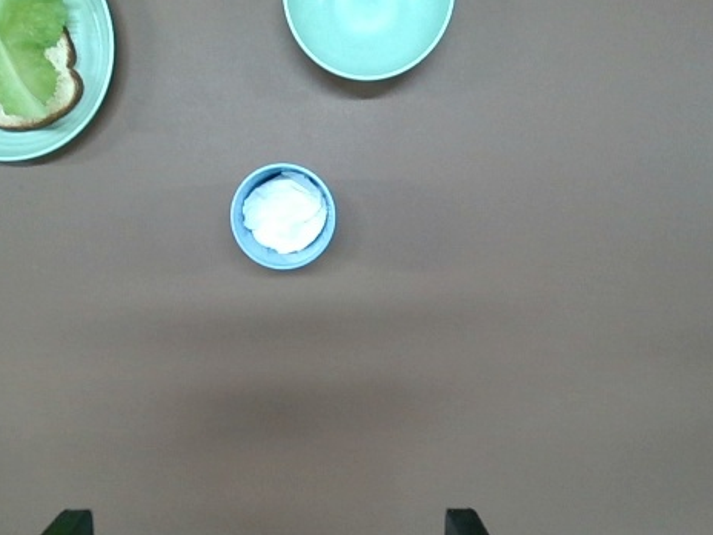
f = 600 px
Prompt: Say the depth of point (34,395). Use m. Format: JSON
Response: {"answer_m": 0.556}

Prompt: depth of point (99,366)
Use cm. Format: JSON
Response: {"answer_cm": 55.7}

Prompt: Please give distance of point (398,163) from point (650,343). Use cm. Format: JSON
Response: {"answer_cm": 30.1}

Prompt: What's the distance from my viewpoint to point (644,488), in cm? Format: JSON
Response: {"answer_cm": 61.6}

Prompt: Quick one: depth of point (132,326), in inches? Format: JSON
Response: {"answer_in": 21.8}

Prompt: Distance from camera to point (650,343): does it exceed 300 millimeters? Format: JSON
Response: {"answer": true}

